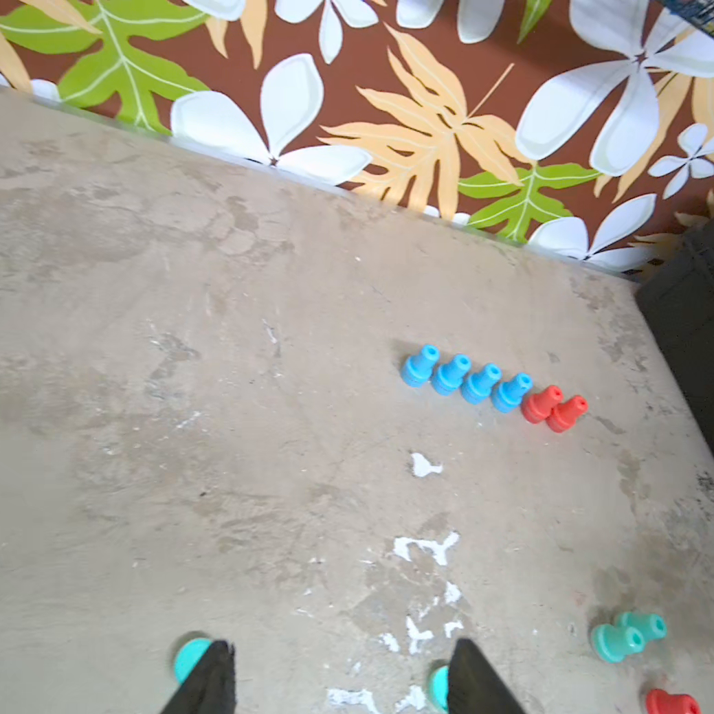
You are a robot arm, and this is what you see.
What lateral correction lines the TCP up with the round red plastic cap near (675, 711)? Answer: Right: 24.5 centimeters.
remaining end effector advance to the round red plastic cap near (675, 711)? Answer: About 14.8 centimeters.
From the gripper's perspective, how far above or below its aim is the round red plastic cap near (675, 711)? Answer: Down: 25.7 centimeters.
